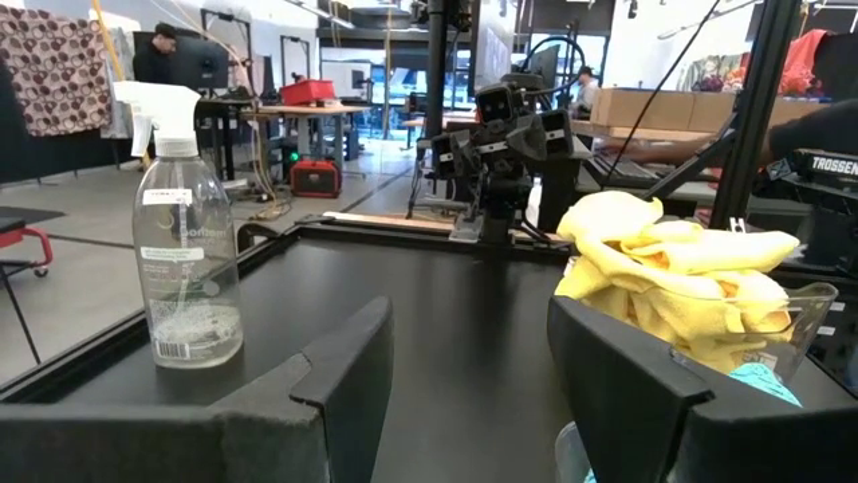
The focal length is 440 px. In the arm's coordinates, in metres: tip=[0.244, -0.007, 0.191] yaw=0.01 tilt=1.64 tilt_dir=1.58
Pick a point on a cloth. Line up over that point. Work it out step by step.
Cloth: at (668, 274)
Where the gripper would land: below the picture
Offset right in the picture ~ 0.205 m
Offset up in the picture ~ 0.263 m
Picture right, in the arm's axes = (cos(yaw), sin(yaw)) = (cos(0.01), sin(0.01)) = (1.000, 0.010)
Picture up, in the arm's axes = (-sin(yaw), cos(yaw)) = (-0.010, 1.000)
Move = offset right * picture right + offset up * picture up = 0.205 * (1.000, 0.010) + 0.263 * (-0.010, 1.000) = (0.202, 0.265) m
New position = tip + move = (0.244, -0.007) + (0.202, 0.265) = (0.446, 0.258) m
Length of the move = sqrt(0.202**2 + 0.265**2) = 0.333 m
Lined up already (within 0.02 m)? 0.333 >= 0.02, so no
